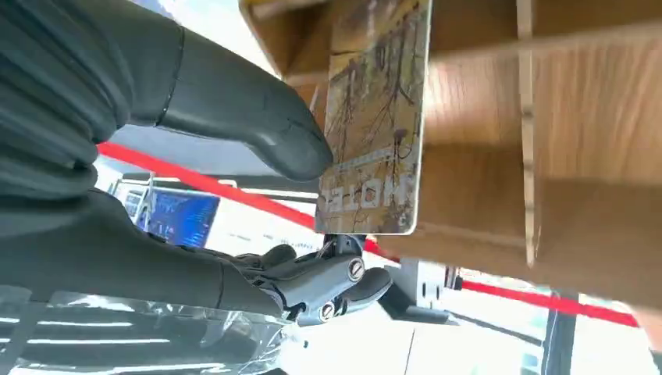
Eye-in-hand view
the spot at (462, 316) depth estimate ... 3.54 m
